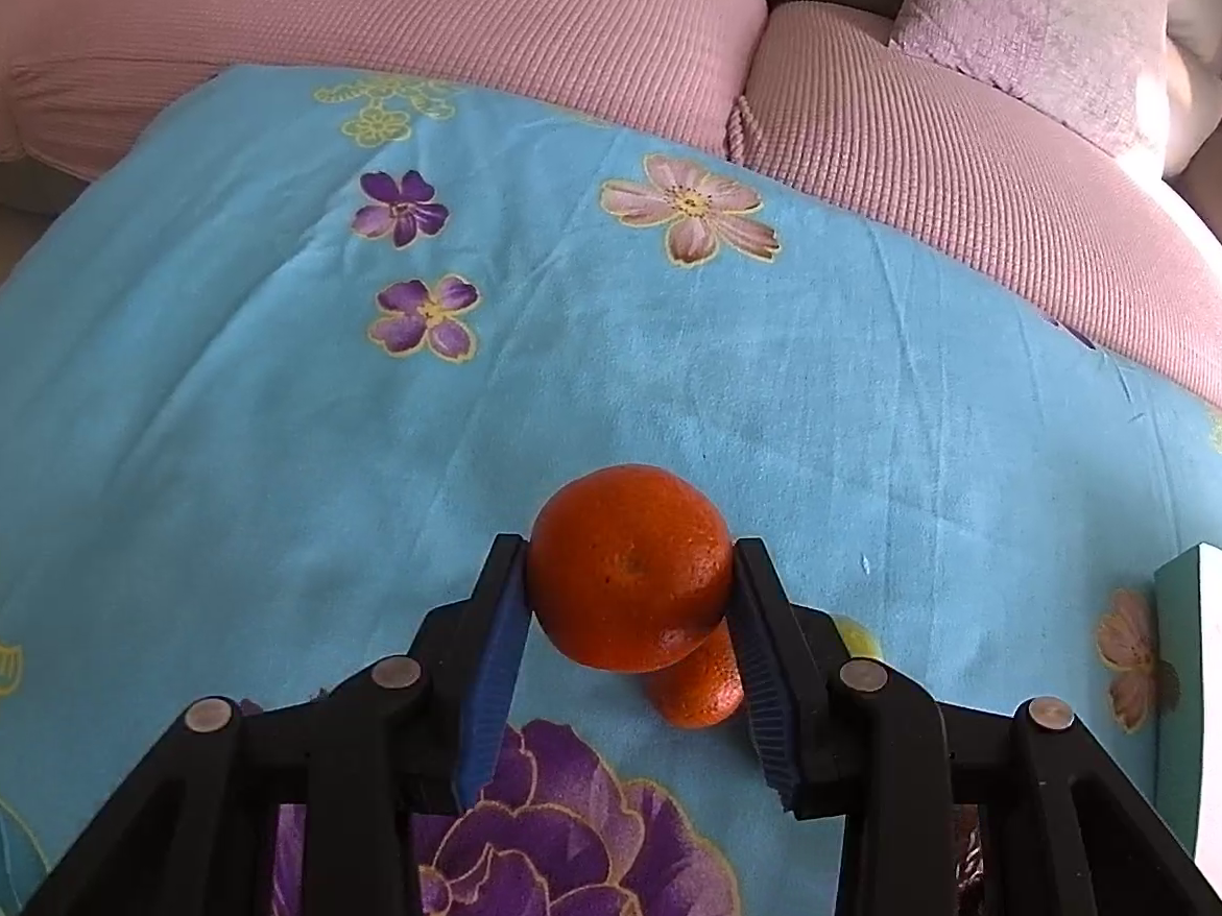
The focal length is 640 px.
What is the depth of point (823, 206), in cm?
33.3
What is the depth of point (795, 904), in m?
0.133
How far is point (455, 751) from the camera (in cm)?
6.8
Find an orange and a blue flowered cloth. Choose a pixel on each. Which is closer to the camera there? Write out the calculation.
Orange: pixel (630, 550), depth ≈ 10.5 cm
Blue flowered cloth: pixel (247, 423), depth ≈ 18.5 cm
Depths: 10.5 < 18.5
Closer to the camera: orange
